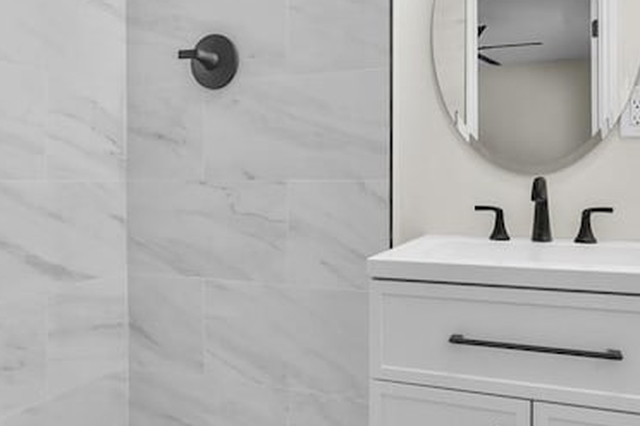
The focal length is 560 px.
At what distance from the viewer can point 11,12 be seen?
1.45 meters

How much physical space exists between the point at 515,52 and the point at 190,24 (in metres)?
0.96

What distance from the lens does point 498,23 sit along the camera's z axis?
53.4 inches

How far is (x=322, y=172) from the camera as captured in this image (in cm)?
154

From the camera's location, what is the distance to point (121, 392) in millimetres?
1854

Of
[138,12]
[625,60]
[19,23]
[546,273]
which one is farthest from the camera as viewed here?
[138,12]

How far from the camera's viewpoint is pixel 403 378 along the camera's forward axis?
107cm

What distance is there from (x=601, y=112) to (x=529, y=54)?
227 millimetres

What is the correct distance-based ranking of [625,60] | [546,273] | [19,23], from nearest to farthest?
[546,273] → [625,60] → [19,23]

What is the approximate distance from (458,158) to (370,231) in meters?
0.30

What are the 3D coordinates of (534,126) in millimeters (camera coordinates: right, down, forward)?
(536, -217, 1340)

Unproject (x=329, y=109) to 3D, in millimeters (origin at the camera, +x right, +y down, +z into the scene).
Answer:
(28, -288, 1514)

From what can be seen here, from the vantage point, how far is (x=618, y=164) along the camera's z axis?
4.17ft

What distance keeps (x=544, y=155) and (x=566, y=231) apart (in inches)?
7.6

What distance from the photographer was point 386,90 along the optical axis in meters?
1.44

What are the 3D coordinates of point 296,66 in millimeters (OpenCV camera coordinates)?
(-64, -414, 1543)

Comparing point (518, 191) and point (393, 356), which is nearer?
point (393, 356)

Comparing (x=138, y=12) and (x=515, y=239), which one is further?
(x=138, y=12)

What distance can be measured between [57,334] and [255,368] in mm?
551

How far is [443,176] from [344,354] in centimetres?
56

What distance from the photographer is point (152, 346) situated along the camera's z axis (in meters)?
1.83

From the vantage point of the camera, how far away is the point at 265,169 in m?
1.60
